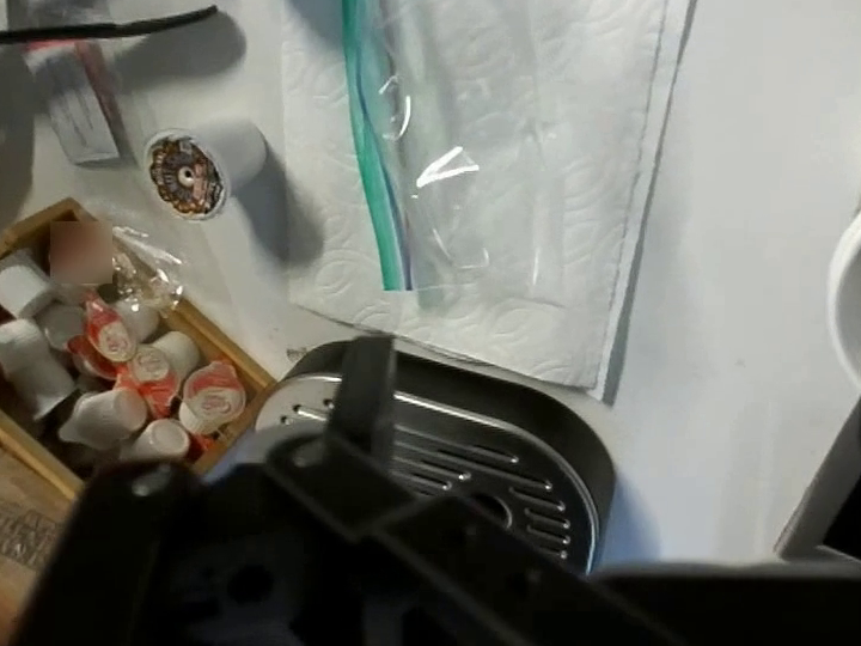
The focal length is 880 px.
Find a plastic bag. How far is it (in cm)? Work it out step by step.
Pixel: (449, 130)
Edges: (350, 120), (540, 90)
Size in pixels = √((540 − 350)² + (120 − 90)²) = 192 px
Actual size ≈ 8.7 cm
Distance = focal length × actual size ÷ size in pixels = 880 × 8.7 ÷ 192 = 39.9 cm
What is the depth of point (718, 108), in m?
0.365
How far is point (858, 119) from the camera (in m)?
0.349
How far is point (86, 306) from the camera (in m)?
0.503
